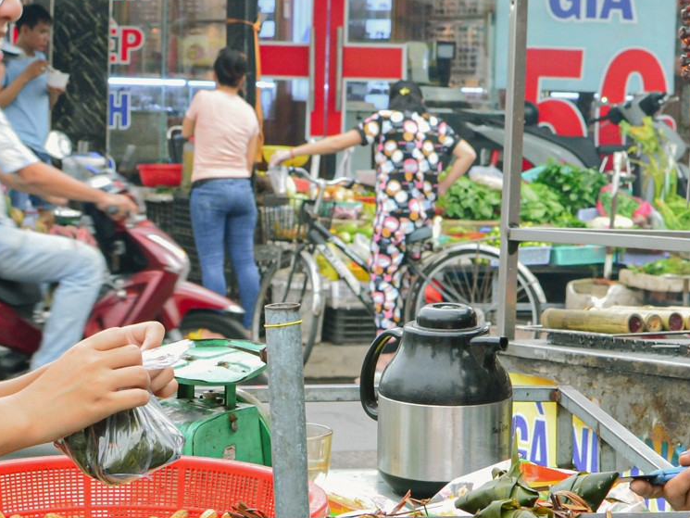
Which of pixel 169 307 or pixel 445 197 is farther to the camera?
pixel 445 197

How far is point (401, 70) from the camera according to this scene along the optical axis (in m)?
13.6

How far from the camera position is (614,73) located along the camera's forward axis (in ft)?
42.2

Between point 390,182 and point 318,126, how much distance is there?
4.91 metres

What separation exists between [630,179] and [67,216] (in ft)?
16.3

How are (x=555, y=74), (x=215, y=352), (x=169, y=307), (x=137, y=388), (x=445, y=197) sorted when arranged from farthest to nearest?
(x=555, y=74) → (x=445, y=197) → (x=169, y=307) → (x=215, y=352) → (x=137, y=388)

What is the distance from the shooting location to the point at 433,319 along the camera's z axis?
2.78 meters

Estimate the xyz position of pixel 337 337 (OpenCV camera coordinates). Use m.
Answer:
(-0.05, 0.56, 9.87)

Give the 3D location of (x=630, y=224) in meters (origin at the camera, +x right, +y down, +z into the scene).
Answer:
(2.06, -0.25, 9.95)

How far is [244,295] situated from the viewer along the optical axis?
29.4 feet

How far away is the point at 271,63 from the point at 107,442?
11.9 m

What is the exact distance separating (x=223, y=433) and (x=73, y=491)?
33cm

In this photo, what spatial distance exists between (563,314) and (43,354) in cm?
231

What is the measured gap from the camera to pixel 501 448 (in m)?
2.79

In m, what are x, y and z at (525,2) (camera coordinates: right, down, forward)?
(0.70, -1.00, 5.40)

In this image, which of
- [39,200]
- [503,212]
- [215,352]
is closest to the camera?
[215,352]

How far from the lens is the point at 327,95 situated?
44.4ft

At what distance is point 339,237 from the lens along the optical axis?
32.5 ft

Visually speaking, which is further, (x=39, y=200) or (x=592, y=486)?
(x=39, y=200)

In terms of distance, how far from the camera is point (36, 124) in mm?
8547

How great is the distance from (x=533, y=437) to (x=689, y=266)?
176 inches

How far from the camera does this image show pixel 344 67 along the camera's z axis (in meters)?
13.5

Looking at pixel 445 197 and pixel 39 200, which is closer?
pixel 39 200
